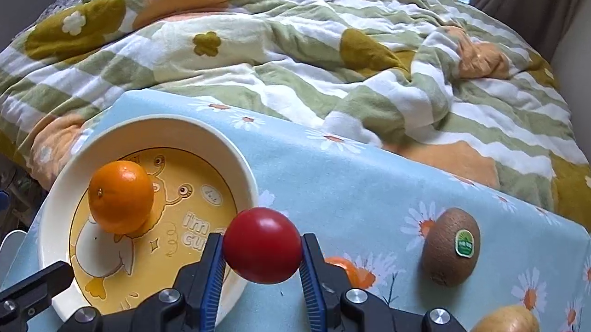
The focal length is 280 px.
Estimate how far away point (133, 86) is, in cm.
59.2
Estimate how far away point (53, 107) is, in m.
0.575
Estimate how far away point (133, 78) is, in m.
0.589
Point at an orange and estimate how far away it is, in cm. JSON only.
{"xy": [119, 190], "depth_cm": 18.9}
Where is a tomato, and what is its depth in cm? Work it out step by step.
Position in the image: (262, 244)
Opposite edges: (229, 225), (297, 267)
Apparent span = sqrt((297 - 229)**2 + (267 - 225)**2) = 80 px
Real span ~ 3.1 cm
Depth = focal length * real span / apparent span = 280 * 3.1 / 80 = 10.8 cm
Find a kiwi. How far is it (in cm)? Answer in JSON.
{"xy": [451, 246], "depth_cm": 16.4}
